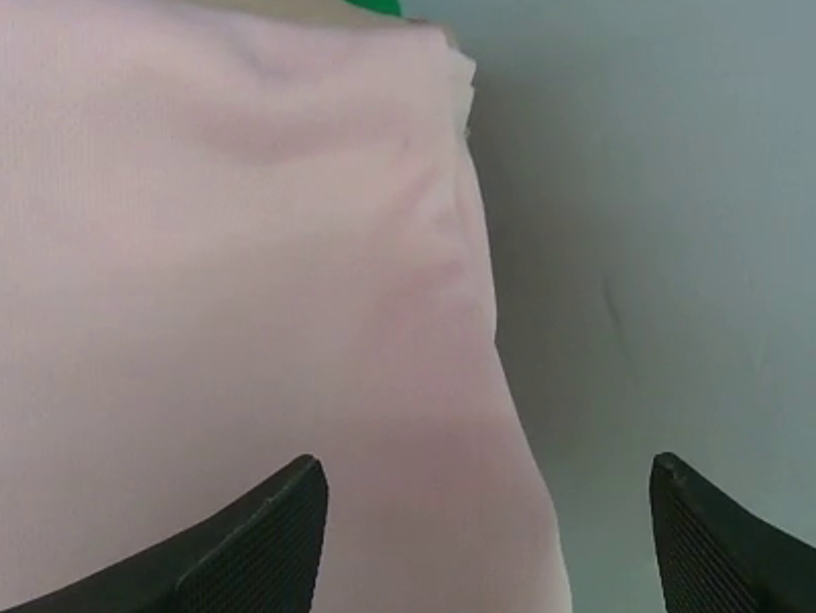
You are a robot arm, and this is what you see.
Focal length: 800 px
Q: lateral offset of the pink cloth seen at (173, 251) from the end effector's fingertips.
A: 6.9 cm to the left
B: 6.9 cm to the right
A
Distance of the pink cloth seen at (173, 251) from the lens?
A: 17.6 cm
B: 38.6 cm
A
